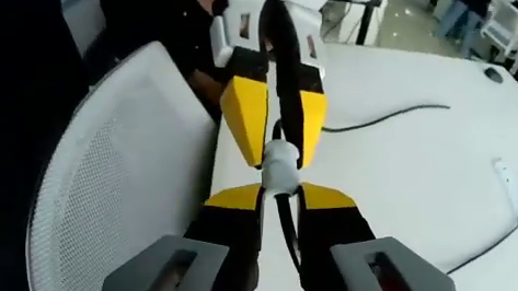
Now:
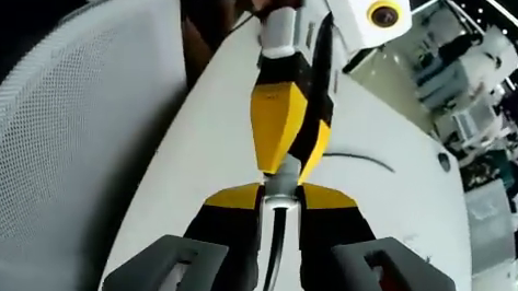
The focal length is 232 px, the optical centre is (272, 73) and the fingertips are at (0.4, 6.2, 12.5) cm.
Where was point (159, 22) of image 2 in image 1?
[160, 80]
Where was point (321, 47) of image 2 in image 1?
[272, 26]
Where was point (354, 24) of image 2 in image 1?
out of view
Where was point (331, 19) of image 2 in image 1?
out of view
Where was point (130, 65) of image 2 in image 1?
[152, 126]
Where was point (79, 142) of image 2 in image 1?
[133, 208]
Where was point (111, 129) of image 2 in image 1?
[159, 187]
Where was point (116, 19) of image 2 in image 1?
[121, 92]
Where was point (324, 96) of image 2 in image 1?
[299, 67]
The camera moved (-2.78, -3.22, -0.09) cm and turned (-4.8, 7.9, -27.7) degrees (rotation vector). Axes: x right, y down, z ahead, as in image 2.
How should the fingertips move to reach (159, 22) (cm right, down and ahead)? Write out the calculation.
In image 1: (160, 80)
Lens distortion: large, but it mostly cancels out here
Corrected for the turn = (160, 80) rotated by (4.8, -7.9, 27.7) degrees = (133, -5)
Parallax in y = -5 - 22 = -27 px
Pixels from centre = -5 - 73 = -78 px
Depth = (focal length × move down - pixels from centre × move ahead) / parallax = (232 × (-3.22) - (-78) × (-0.09)) / (-27) = (-747.04 - 7.02) / (-27) = -754.06 / (-27) = 27.9 cm
Right of the camera ≈ -15.2 cm
Down from the camera ≈ -6.8 cm
From the fingertips = (right, down, depth) - fingertips = (-15.2, -6.8, 27.9) - (0.4, 6.2, 12.5) = (-15.6, -13.0, 15.4) cm
Between the fingers? no
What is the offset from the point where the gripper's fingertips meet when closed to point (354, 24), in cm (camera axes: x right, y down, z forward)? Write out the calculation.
In image 1: out of view, so can't triangulate
Depth ≈ 16.6 cm
Right of the camera ≈ 6.2 cm
Down from the camera ≈ -3.7 cm
From the fingertips = (right, down, depth) - fingertips = (6.2, -3.7, 16.6) - (0.4, 6.2, 12.5) = (5.8, -9.9, 4.1) cm
Between the fingers? no
